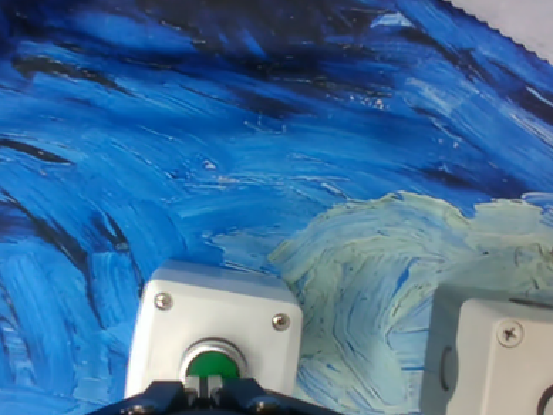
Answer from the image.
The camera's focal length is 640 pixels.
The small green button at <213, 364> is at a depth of 10.7 inches.
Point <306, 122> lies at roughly 13.8 inches from the camera.
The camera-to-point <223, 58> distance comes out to 13.6 inches.
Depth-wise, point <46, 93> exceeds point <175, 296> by 2.3 inches.
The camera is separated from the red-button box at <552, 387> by 11.1 inches.
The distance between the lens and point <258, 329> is 11.2 inches.
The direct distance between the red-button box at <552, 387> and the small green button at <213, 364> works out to 5.6 inches.
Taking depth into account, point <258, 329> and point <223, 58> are 5.8 inches apart.
